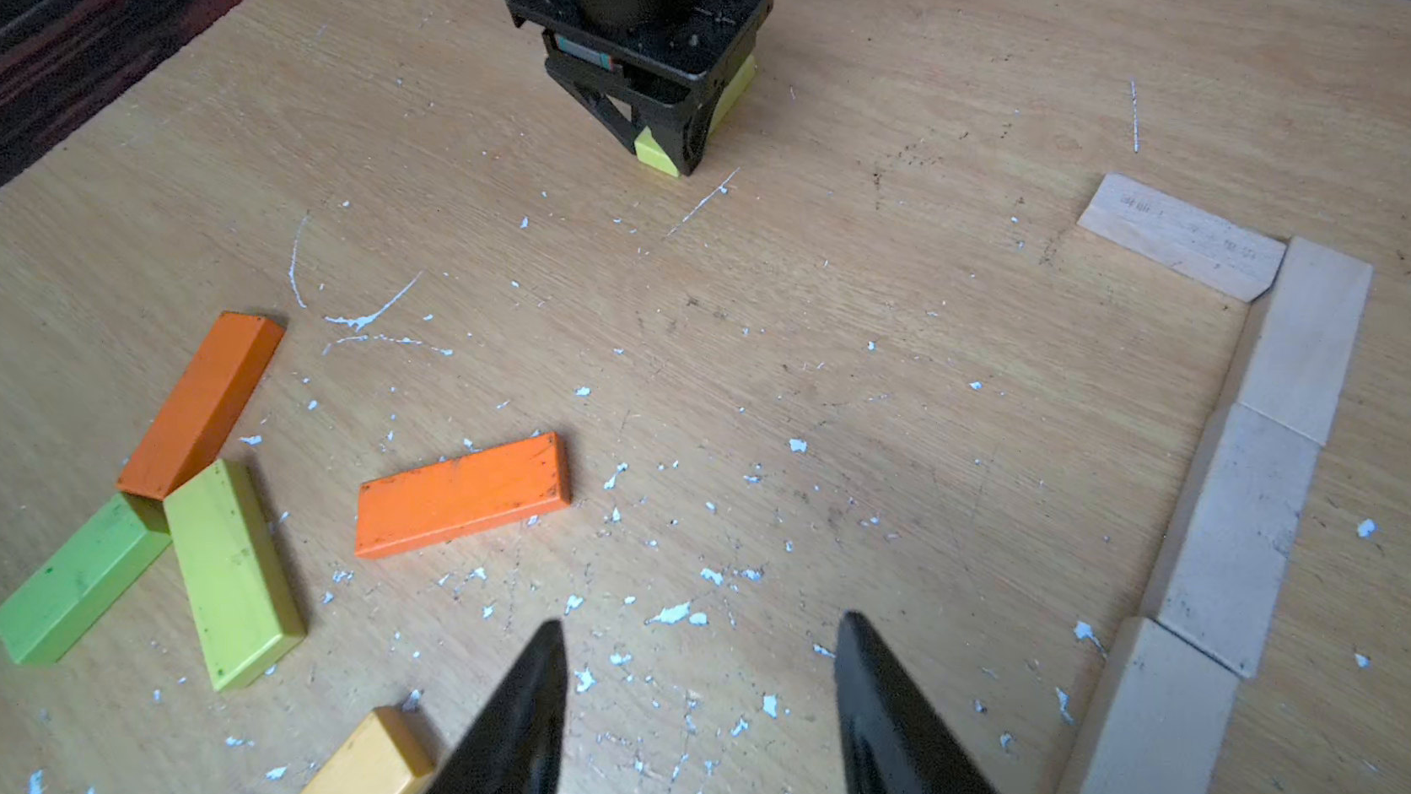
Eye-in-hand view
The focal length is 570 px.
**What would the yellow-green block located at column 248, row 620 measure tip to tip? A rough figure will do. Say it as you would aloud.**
Nine centimetres.

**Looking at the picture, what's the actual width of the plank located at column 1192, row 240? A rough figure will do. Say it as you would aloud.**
Three centimetres.

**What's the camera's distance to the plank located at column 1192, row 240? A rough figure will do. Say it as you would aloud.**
Twenty-six centimetres.

